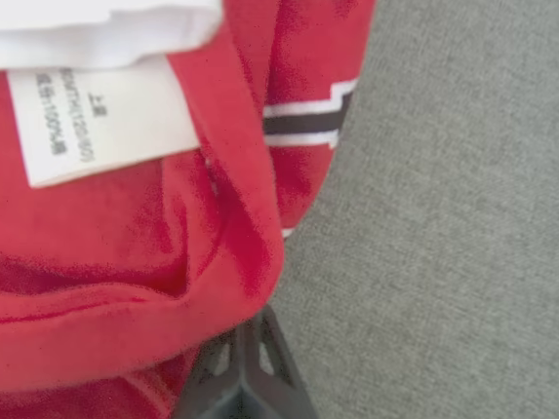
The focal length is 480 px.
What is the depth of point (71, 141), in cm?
8.8
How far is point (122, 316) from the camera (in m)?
0.079
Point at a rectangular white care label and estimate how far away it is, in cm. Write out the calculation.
Pixel: (101, 116)
Opposite edges: (18, 131), (184, 96)
Apparent size = sqrt((184 - 18)^2 + (131 - 96)^2) = 170 px
Real size ≈ 3.1 cm
Depth = focal length * real size / apparent size = 480 * 3.1 / 170 = 8.8 cm
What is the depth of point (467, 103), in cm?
13.0
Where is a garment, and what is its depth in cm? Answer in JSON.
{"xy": [4, 316], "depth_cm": 7.9}
